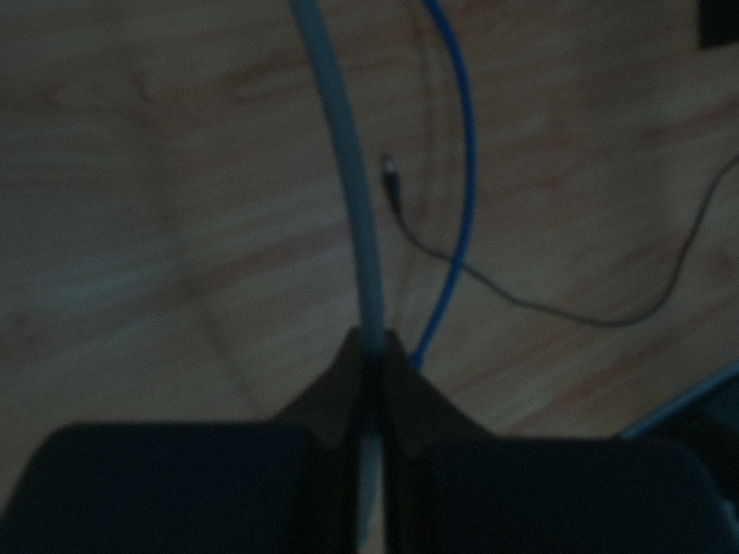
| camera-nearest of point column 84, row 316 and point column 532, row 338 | point column 84, row 316 |
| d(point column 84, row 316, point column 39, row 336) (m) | 0.023 |
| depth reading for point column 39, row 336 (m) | 0.228 |
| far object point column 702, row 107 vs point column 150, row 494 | point column 702, row 107 |
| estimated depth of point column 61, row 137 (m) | 0.215 |
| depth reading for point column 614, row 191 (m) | 0.353 |
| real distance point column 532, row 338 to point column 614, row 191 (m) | 0.133 |
